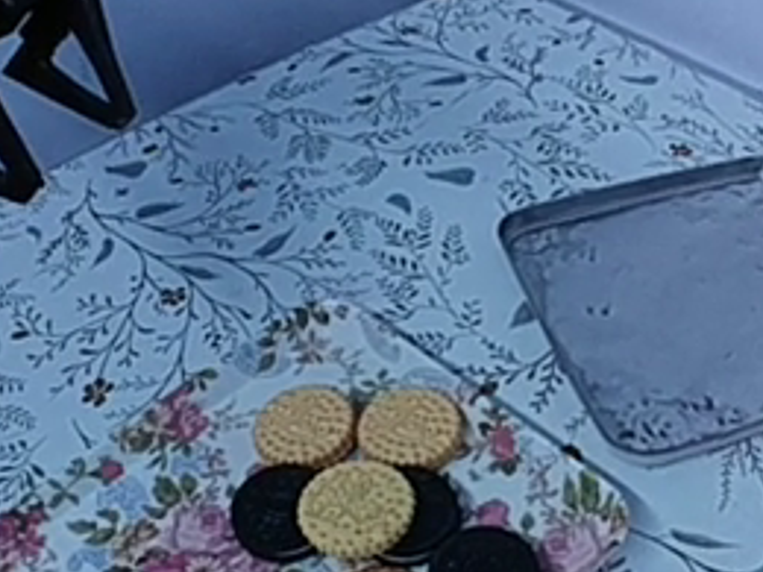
Input: The gripper's maximum opening is 0.07 m. Is the golden round biscuit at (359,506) narrow enough to go between the fingers?
Output: yes
Input: Pretend the robot grabs the golden round biscuit and brings it to the floral tray at (124,570). Does the gripper carry it left or right in the frame?
Output: left
